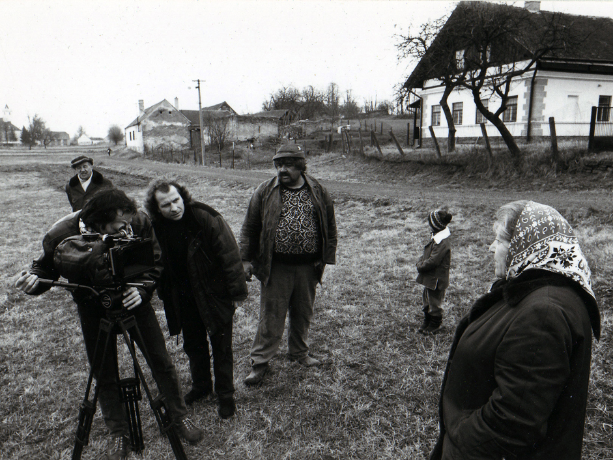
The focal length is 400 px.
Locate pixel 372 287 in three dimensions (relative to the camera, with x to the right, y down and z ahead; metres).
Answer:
(0.90, 0.78, 5.48)

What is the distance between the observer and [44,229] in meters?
9.33

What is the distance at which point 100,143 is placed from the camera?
561 cm

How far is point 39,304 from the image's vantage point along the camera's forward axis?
5.37 m

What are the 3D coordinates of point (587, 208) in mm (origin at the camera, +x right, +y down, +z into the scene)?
(5380, -405, 7765)

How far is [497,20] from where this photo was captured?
1372 centimetres

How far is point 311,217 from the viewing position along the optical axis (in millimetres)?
3432

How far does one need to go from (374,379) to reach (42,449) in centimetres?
249

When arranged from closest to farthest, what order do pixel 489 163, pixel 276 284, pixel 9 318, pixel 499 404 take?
pixel 499 404
pixel 276 284
pixel 9 318
pixel 489 163

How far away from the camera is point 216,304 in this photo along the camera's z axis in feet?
9.84

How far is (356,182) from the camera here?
1445 cm

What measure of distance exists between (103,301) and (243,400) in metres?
1.56

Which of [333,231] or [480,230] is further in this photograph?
[480,230]

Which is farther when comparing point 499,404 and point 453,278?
point 453,278

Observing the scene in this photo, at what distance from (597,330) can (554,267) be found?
342 millimetres

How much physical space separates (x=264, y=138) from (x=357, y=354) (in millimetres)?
42969

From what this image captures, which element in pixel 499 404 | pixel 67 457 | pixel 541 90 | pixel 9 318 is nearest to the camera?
pixel 499 404

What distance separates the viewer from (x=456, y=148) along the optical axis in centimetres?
1742

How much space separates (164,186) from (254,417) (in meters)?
1.83

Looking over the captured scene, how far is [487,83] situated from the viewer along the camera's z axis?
48.5 ft

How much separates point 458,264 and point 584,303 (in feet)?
16.0

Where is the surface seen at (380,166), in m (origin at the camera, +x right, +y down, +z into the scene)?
(2.98, -2.55, 16.25)

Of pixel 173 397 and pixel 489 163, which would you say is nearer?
pixel 173 397
